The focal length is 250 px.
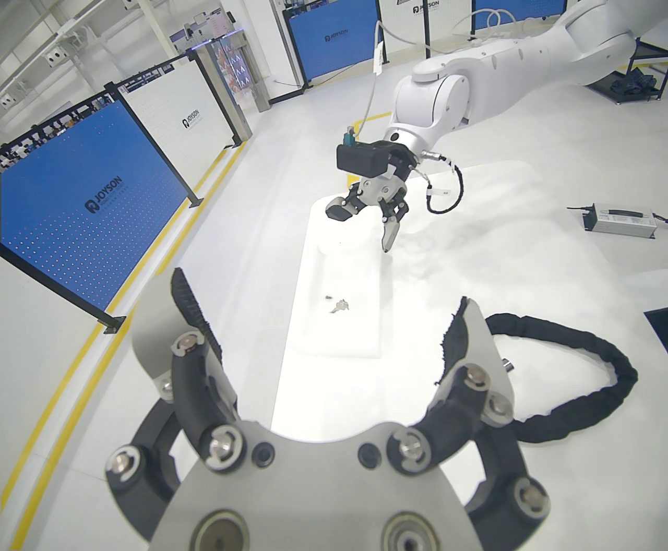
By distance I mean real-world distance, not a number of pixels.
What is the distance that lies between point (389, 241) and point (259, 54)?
5.434m

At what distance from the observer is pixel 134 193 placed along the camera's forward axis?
81.41 inches

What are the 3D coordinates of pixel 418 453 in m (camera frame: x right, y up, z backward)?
(0.024, -0.041, -0.058)

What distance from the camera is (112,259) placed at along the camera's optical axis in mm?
1867

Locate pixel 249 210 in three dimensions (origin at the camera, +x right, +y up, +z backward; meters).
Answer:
(-0.641, 0.637, -2.270)

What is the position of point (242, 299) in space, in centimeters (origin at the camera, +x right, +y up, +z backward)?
(-48.0, -12.1, -155.4)

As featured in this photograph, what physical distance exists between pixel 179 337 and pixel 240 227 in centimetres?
218.4

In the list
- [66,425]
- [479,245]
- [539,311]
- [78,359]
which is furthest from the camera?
[78,359]

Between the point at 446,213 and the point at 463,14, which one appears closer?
the point at 446,213

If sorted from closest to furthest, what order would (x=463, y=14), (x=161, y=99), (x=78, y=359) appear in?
(x=78, y=359) < (x=161, y=99) < (x=463, y=14)

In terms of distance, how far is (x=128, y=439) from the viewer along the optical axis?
3.697ft

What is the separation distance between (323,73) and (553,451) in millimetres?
5811

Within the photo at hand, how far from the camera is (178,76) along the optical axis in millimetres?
2576

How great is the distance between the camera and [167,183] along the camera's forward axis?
2.403 m

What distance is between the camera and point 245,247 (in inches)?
75.30

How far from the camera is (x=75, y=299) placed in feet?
5.220

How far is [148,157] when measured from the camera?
7.214 feet

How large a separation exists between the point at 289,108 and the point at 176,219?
2924 mm

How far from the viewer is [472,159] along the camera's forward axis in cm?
177.6

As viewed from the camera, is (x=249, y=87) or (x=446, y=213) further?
(x=249, y=87)

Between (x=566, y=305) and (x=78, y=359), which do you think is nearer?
(x=566, y=305)

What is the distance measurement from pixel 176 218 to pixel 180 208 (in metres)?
0.126

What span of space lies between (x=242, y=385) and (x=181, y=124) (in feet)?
9.403
